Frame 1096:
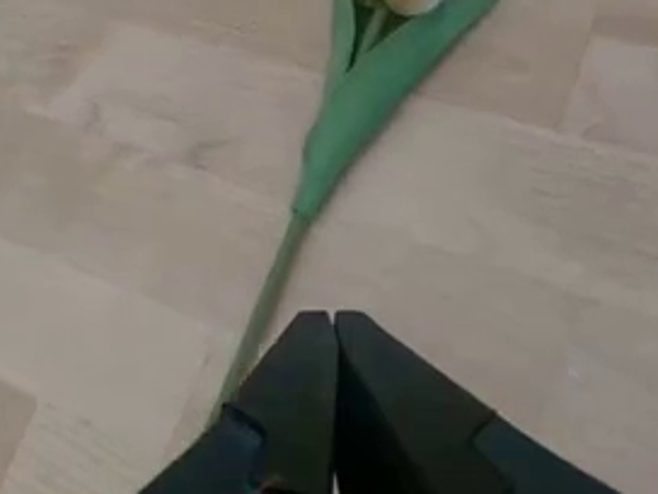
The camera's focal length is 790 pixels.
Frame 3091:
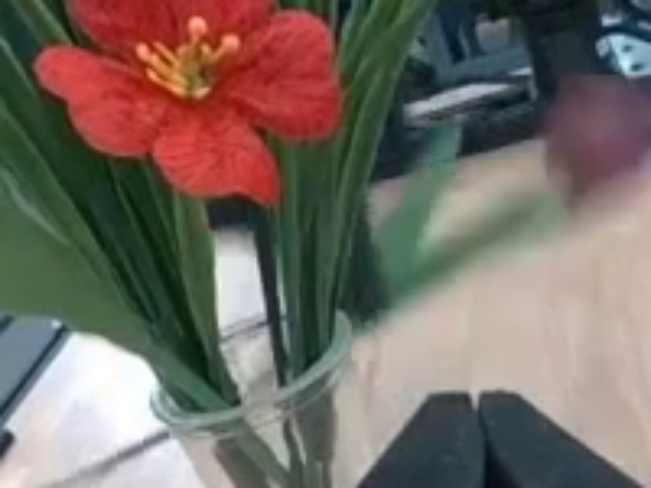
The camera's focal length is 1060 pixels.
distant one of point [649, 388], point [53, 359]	Point [53, 359]
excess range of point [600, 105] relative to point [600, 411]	33 centimetres
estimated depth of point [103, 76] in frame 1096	29 centimetres
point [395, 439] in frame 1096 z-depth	7 centimetres
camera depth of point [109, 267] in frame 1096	27 centimetres
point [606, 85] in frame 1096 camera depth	25 centimetres
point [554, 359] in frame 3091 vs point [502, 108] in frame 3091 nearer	Point [554, 359] in frame 3091
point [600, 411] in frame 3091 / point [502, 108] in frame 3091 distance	38 centimetres
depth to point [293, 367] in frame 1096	9 centimetres
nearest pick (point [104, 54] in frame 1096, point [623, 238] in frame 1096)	Point [623, 238] in frame 1096
